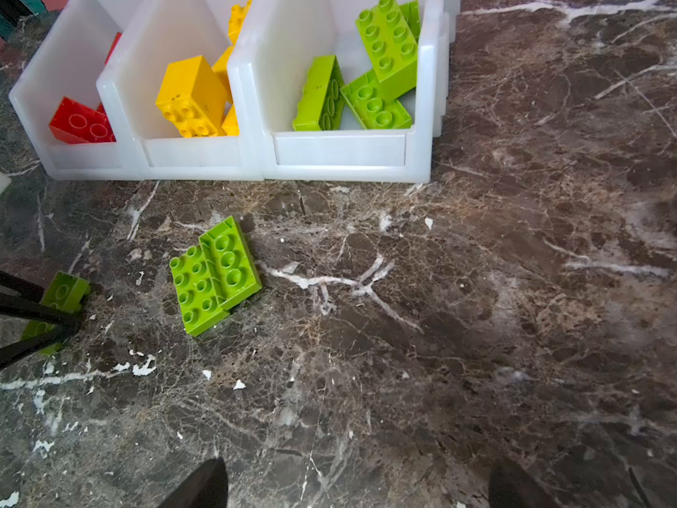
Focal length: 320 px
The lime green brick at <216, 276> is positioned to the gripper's left.
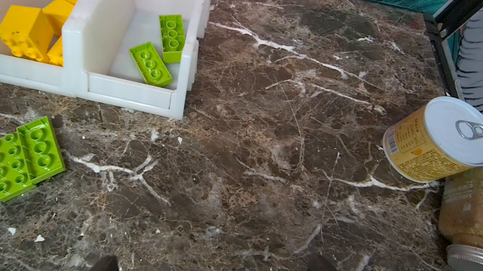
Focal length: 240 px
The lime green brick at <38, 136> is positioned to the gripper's left.
